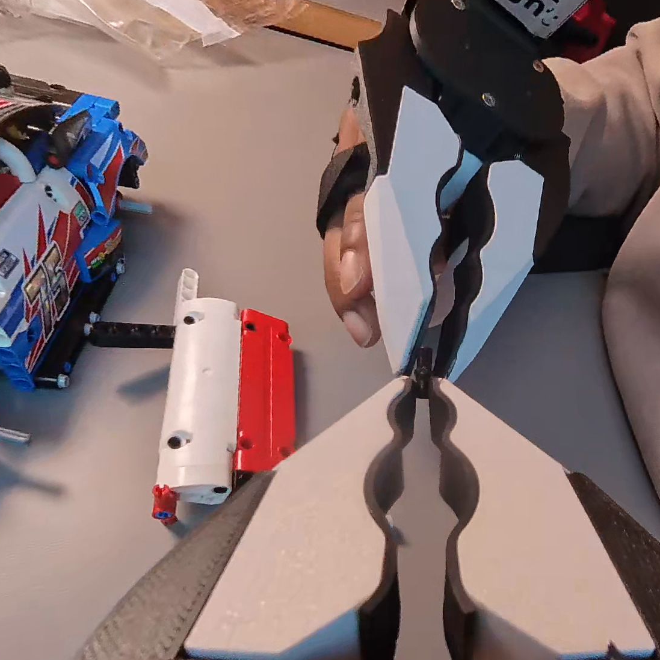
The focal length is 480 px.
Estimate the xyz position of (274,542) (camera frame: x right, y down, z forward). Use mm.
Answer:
(-9, 35, 78)

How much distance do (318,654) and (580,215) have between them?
1.276 feet

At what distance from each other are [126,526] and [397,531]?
0.326 feet

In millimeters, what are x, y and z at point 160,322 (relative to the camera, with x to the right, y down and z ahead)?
(-79, 0, 265)

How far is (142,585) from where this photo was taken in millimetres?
74

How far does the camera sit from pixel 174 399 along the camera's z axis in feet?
0.668

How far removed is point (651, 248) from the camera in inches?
10.65

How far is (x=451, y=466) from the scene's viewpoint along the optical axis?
97mm

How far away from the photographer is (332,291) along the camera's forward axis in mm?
208

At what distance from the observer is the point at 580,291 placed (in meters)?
0.338

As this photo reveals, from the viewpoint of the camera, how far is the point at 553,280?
0.344m

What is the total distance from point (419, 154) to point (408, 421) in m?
0.103

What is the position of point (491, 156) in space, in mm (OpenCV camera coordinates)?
(68, -69, 208)

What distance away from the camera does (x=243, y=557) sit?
7.6 cm

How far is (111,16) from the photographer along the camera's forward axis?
48.3cm

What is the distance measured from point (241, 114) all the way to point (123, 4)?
0.136 metres
